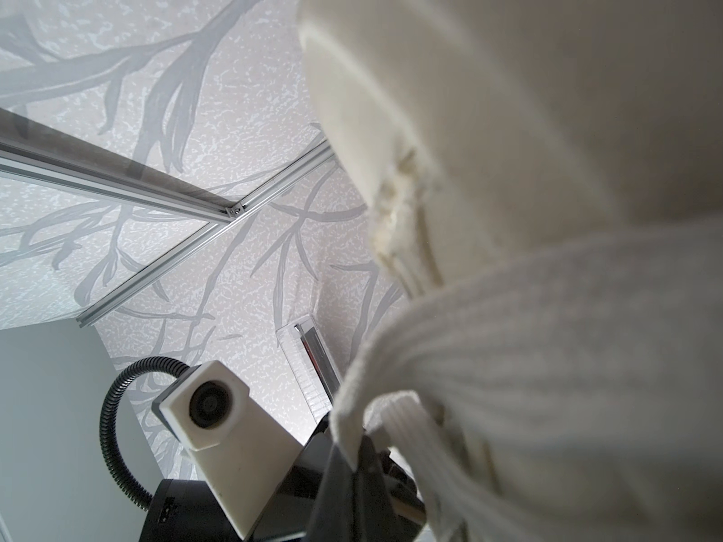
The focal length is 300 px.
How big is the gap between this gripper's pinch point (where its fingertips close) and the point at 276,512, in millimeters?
76

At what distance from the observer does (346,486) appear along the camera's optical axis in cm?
7.1

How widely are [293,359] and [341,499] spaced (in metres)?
0.641

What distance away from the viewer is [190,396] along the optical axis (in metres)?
0.149

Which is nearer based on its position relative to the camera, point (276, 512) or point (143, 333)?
point (276, 512)

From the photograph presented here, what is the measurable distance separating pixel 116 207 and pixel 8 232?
0.476 feet

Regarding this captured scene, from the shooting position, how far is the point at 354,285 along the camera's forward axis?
2.525 feet

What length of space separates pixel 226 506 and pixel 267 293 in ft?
2.241

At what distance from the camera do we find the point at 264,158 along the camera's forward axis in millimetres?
660

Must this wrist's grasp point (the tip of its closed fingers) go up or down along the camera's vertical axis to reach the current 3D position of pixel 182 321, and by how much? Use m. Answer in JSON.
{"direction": "down", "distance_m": 0.082}

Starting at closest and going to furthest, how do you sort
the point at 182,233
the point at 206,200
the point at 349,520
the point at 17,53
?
the point at 349,520
the point at 17,53
the point at 206,200
the point at 182,233

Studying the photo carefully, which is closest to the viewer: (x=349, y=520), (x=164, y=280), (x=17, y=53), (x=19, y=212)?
(x=349, y=520)

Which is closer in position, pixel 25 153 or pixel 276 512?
pixel 276 512

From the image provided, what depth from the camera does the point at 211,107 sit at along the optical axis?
1.513 ft

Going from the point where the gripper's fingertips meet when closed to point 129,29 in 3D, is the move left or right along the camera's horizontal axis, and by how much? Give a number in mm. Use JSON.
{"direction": "left", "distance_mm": 239}

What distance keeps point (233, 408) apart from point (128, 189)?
46.9 cm

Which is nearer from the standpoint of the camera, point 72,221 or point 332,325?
point 72,221

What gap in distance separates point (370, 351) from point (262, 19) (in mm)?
461

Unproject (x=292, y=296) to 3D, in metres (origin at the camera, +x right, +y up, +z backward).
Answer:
(-0.183, -0.065, -0.794)

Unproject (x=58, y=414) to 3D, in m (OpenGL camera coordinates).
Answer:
(-0.733, -0.325, -0.704)

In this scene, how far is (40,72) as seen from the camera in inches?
11.89

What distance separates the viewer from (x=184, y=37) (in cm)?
35.2

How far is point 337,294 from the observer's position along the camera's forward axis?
777 millimetres

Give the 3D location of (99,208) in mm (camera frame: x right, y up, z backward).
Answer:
(-463, 103, -520)

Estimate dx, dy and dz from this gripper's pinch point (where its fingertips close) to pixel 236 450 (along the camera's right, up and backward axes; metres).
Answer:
(-0.060, -0.036, -0.062)

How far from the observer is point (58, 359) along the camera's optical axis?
0.755 metres
